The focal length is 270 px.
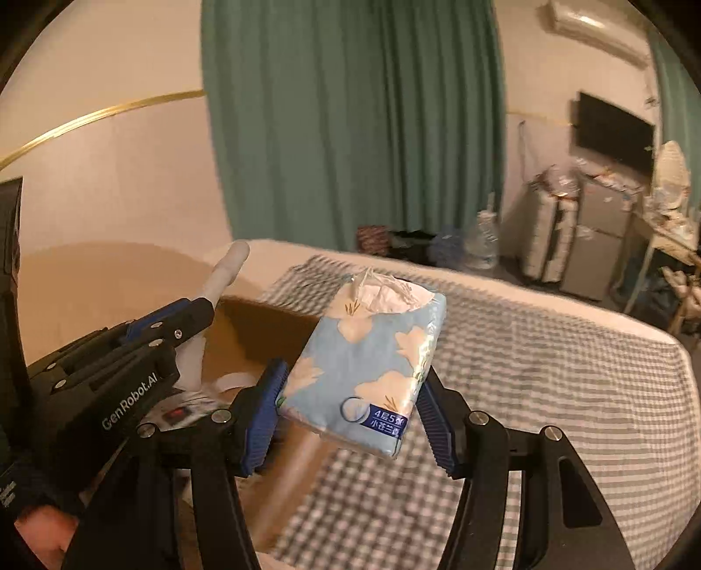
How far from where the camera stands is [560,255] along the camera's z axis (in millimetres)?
1333

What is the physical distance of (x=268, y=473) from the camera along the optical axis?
178mm

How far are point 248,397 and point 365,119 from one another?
195.9 cm

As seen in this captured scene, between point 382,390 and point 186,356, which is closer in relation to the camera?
point 382,390

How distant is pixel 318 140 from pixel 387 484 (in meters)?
1.384

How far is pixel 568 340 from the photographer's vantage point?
1.291 ft

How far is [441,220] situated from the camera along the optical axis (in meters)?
2.111

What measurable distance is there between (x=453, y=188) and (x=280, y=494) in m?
2.187

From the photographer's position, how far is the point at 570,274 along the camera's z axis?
1346mm

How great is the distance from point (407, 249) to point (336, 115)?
3.622ft

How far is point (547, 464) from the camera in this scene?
0.156 ft

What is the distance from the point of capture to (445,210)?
205.0cm

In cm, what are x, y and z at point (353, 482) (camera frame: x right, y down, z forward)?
(0.4, 23.4, 27.6)

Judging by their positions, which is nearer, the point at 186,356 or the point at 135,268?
the point at 186,356

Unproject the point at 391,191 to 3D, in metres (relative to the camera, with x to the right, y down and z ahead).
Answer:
(0.336, -0.855, 2.126)

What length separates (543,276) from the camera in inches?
57.68

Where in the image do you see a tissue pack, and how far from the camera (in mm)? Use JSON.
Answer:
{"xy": [373, 351], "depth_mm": 96}
